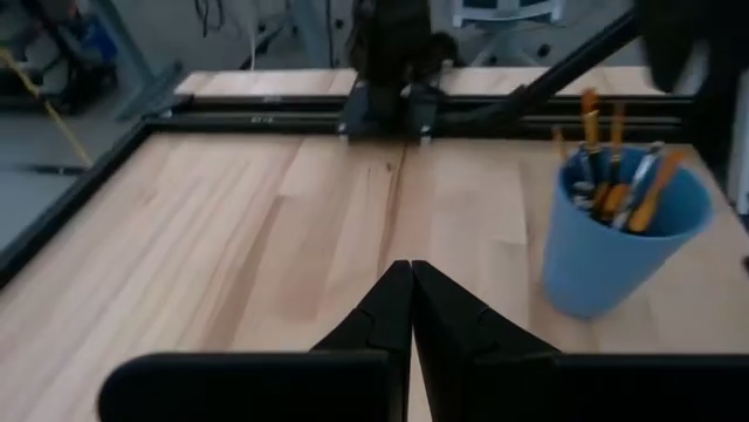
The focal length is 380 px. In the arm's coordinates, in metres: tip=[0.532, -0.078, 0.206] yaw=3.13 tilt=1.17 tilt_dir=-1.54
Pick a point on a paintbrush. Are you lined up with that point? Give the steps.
Paintbrush: at (640, 218)
Spot straight below the gripper: below the image
Gap right in the image ≈ 0.126 m
Gap up in the image ≈ 0.079 m
Image right, in the arm's axes = (cos(yaw), sin(yaw)) = (cos(3.13), sin(3.13)) = (-1.000, 0.012)
Image up, in the arm's axes = (-sin(yaw), cos(yaw)) = (-0.012, -1.000)
Move = gap right × image right + gap up × image up = 0.126 × (-1.000, 0.012) + 0.079 × (-0.012, -1.000) = (-0.127, -0.077) m
Goal = tip + move = (0.532, -0.078) + (-0.127, -0.077) = (0.405, -0.155) m
Length of the move = √((-0.127)² + (-0.077)²) = 0.149 m
Lined up (within 0.02 m)? 0.149 ≥ 0.02, so no
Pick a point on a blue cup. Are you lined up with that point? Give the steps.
Blue cup: at (602, 259)
Spot straight below the gripper: below the image
Gap right in the image ≈ 0.122 m
Gap up in the image ≈ 0.087 m
Image right, in the arm's axes = (cos(yaw), sin(yaw)) = (cos(3.13), sin(3.13)) = (-1.000, 0.012)
Image up, in the arm's axes = (-sin(yaw), cos(yaw)) = (-0.012, -1.000)
Move = gap right × image right + gap up × image up = 0.122 × (-1.000, 0.012) + 0.087 × (-0.012, -1.000) = (-0.123, -0.086) m
Goal = tip + move = (0.532, -0.078) + (-0.123, -0.086) = (0.409, -0.164) m
Length of the move = √((-0.123)² + (-0.086)²) = 0.150 m
Lined up (within 0.02 m)? 0.150 ≥ 0.02, so no
